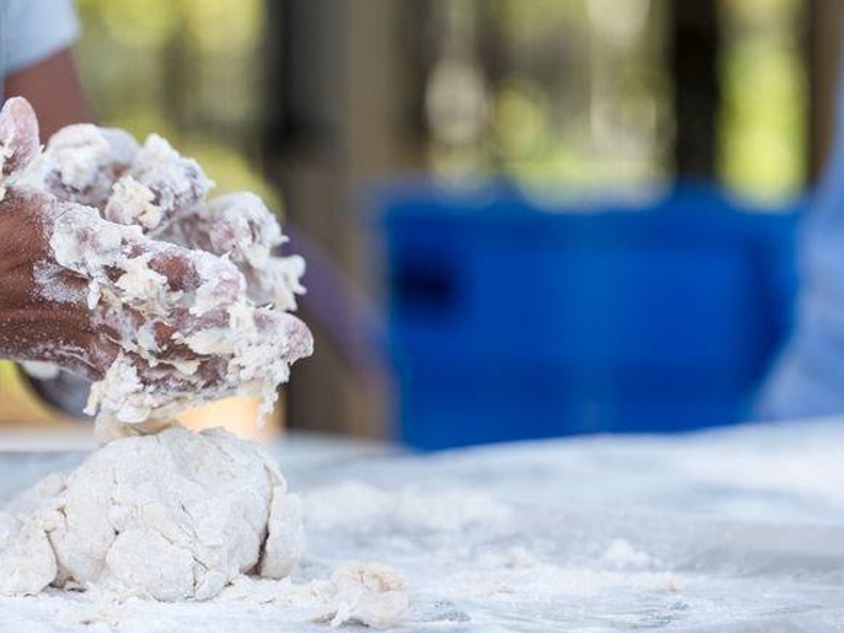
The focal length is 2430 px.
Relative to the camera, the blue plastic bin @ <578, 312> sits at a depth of 288.8 cm.
